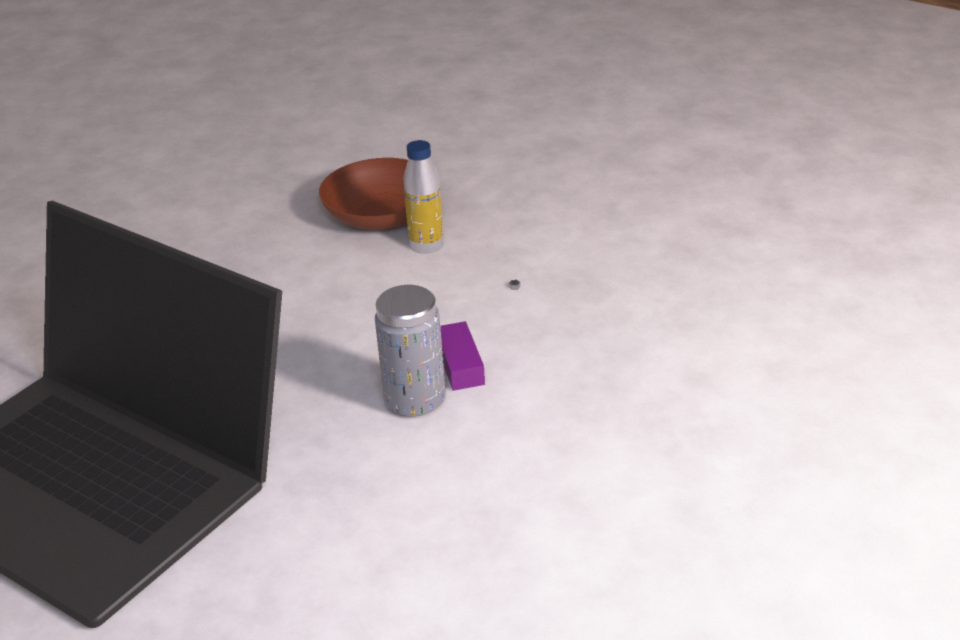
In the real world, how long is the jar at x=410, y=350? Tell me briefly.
0.14 metres.

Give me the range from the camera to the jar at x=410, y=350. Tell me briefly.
Roughly 1.40 metres.

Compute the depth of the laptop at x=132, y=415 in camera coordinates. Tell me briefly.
Approximately 1.46 metres.

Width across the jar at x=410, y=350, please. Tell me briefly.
roughly 0.07 metres

